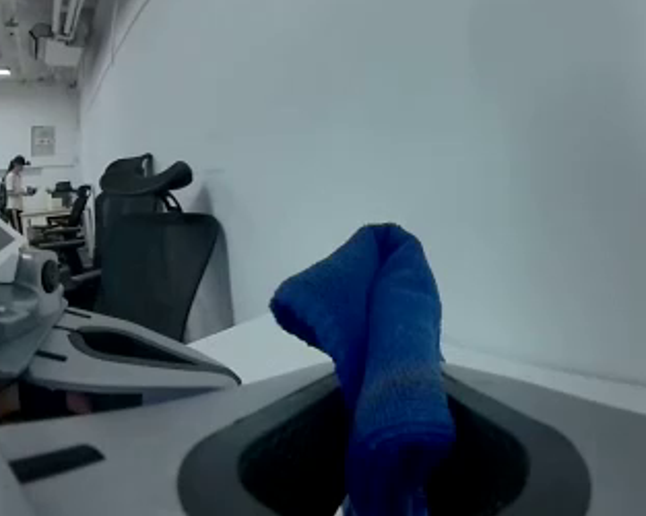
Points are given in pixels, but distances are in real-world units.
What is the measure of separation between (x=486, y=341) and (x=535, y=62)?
414 millimetres

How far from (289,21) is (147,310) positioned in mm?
924

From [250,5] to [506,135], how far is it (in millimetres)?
757

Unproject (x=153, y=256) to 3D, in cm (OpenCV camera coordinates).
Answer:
(-53.0, 0.8, 96.7)

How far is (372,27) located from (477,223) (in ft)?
1.263

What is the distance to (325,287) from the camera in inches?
3.89

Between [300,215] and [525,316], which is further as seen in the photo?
[300,215]

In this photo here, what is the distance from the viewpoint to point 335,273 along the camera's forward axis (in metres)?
0.102

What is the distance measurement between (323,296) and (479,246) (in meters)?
0.393

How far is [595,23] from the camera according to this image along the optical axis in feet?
0.710

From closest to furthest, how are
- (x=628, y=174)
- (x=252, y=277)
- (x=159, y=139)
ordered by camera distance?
(x=628, y=174) < (x=252, y=277) < (x=159, y=139)

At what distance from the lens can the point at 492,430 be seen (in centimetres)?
6.7

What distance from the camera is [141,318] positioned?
99.0cm

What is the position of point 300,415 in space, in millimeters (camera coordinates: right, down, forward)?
(-7, 41, 81)

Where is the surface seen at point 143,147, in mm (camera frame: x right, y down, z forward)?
(-900, -503, 1425)

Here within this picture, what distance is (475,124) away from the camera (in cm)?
37.5

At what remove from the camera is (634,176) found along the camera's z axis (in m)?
0.241

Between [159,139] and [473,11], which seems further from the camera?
[159,139]

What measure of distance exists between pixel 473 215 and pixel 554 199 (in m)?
0.119

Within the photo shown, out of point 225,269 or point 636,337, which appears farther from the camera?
point 225,269

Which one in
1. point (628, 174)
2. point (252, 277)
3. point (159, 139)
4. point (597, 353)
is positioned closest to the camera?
point (628, 174)

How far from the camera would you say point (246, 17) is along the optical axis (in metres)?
0.697

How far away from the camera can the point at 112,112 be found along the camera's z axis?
1862mm
